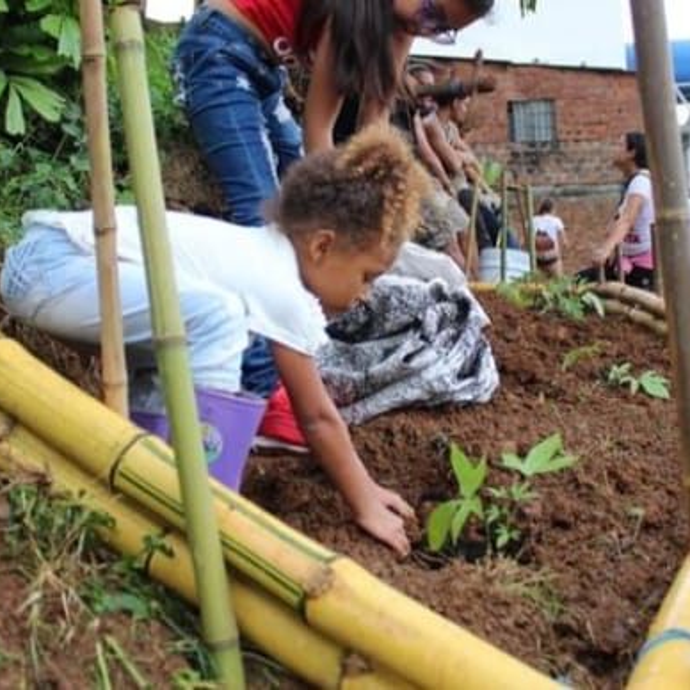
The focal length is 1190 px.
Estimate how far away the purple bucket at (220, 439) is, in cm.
210.0
